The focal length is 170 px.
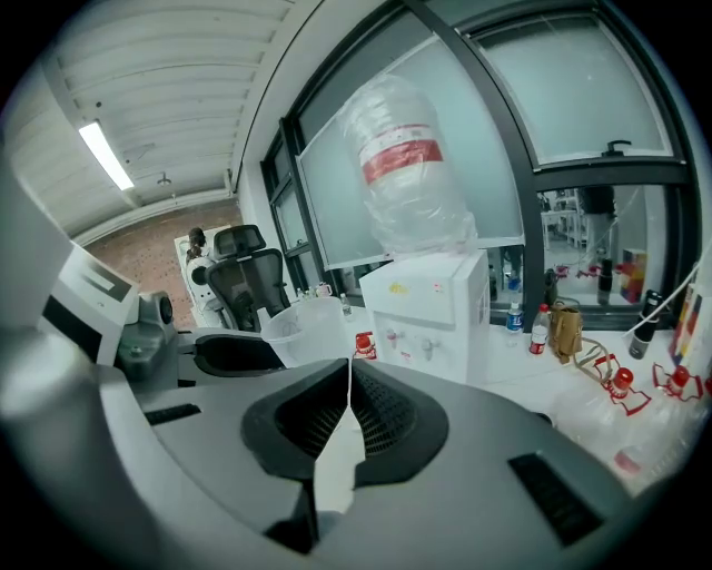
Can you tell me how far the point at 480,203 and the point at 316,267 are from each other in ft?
4.918

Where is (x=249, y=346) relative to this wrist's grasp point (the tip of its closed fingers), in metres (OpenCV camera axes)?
(-0.082, 0.003, 0.016)

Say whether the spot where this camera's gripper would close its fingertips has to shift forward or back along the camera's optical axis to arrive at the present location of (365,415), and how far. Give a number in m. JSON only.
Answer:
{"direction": "back", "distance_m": 0.021}

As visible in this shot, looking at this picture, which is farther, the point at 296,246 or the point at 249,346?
the point at 296,246

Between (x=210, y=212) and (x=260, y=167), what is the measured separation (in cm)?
133.3

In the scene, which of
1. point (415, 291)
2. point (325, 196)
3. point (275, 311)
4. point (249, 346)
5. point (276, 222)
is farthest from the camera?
point (276, 222)

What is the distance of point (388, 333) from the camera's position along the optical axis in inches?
17.51

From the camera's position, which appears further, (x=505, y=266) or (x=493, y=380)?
(x=505, y=266)

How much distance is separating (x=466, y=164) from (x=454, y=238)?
601mm

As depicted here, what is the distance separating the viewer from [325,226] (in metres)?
1.558

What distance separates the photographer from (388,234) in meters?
0.404

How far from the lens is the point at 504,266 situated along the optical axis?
811 millimetres

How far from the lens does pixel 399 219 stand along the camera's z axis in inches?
14.54

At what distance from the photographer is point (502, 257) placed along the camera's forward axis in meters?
0.804

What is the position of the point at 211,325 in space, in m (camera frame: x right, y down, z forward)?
(-1.119, 0.358, 1.055)

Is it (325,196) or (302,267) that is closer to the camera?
(325,196)

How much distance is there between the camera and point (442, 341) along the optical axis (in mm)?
370

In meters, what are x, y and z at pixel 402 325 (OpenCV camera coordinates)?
(0.133, 0.130, 0.459)

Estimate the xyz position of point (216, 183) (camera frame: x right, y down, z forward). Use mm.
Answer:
(-2544, -1772, 2300)

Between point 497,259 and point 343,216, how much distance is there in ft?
3.803

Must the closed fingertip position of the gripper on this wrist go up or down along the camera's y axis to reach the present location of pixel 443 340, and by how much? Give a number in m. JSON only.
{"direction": "down", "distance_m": 0.092}

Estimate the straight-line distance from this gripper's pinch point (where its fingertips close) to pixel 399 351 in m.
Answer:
0.453

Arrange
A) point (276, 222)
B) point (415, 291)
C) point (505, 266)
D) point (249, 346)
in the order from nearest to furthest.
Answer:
1. point (249, 346)
2. point (415, 291)
3. point (505, 266)
4. point (276, 222)

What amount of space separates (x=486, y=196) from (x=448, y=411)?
2.981 feet

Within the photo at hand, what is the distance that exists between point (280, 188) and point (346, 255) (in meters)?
1.247

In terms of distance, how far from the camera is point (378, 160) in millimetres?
338

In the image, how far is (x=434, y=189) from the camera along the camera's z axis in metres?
0.316
